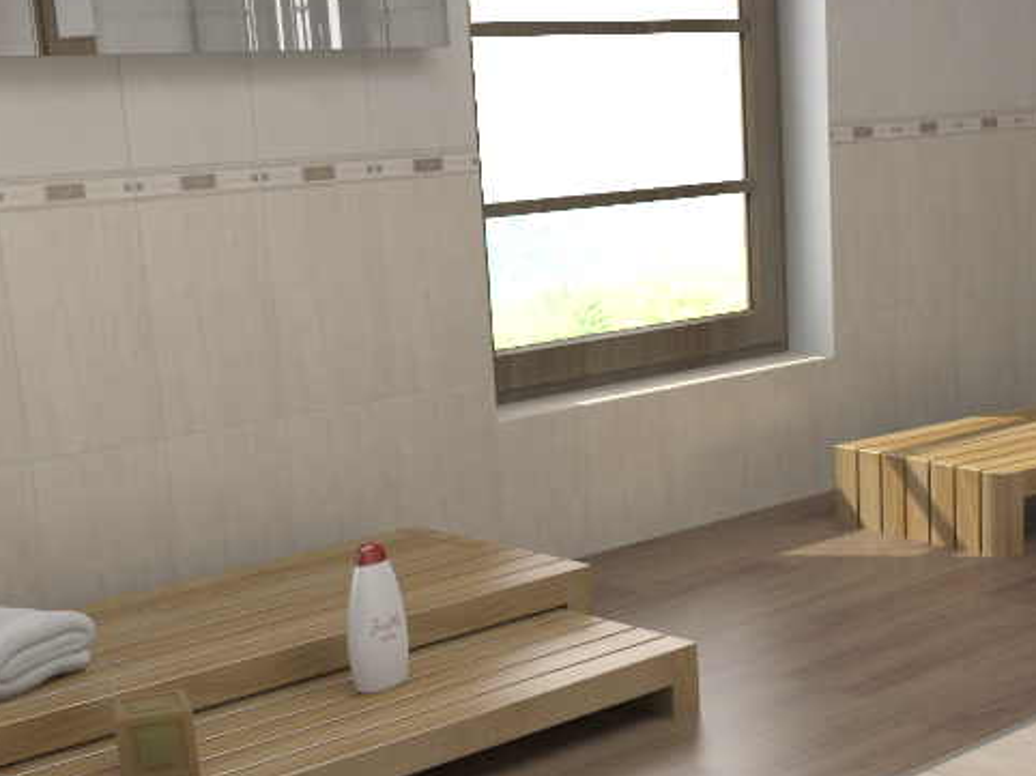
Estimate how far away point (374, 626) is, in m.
3.485
